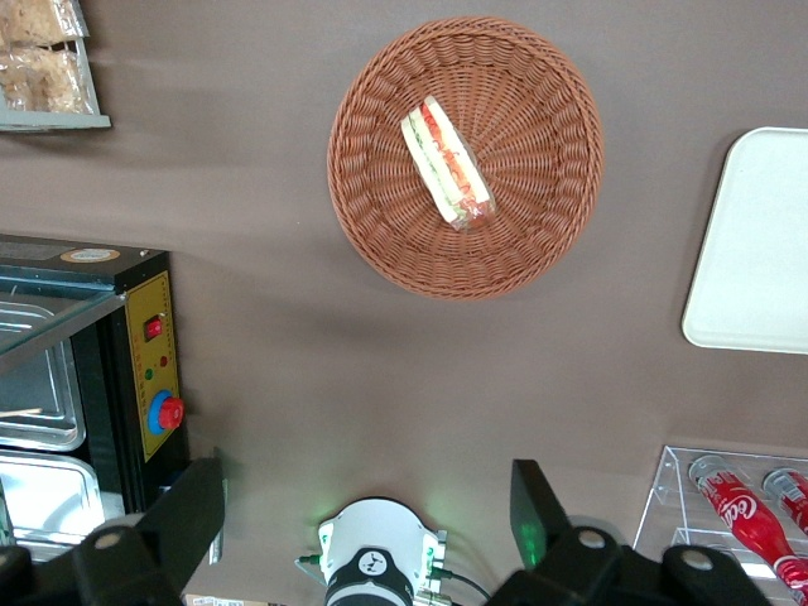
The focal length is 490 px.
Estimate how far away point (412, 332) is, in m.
0.657
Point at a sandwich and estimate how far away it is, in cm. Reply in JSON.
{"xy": [445, 166], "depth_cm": 48.9}
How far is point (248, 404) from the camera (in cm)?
71.5
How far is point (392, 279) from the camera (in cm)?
57.3
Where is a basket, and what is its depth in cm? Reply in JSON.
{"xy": [530, 190], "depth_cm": 56.9}
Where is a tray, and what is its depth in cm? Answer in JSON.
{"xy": [758, 241], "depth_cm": 58.3}
